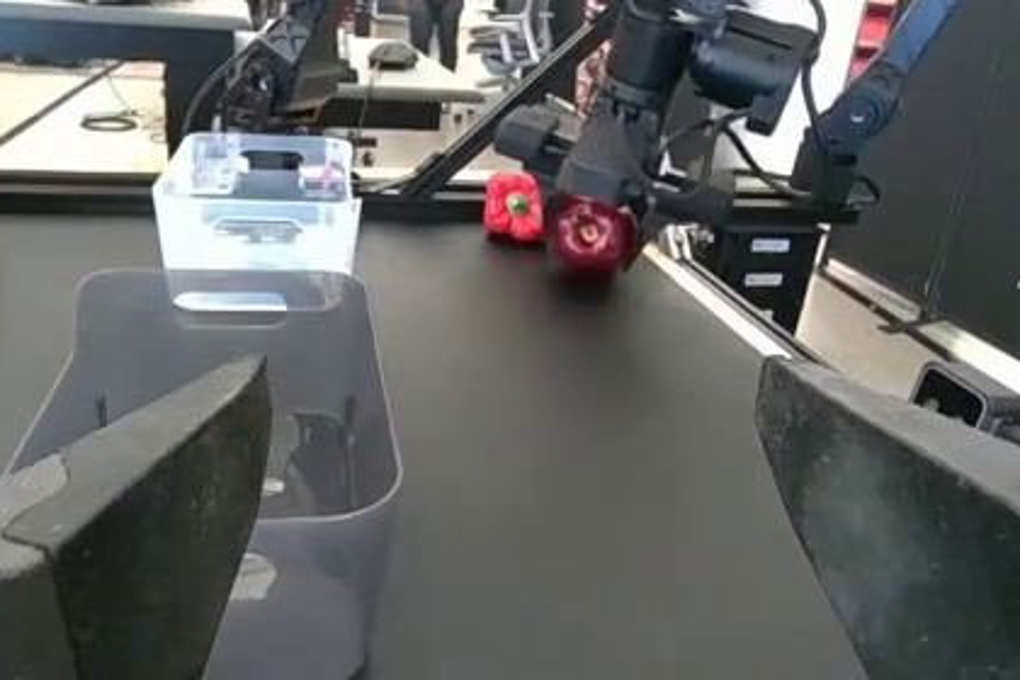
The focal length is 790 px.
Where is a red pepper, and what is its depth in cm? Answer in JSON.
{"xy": [596, 227], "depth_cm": 63.2}
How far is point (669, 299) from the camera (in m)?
0.631
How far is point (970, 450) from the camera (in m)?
0.075
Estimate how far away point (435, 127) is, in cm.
117.6
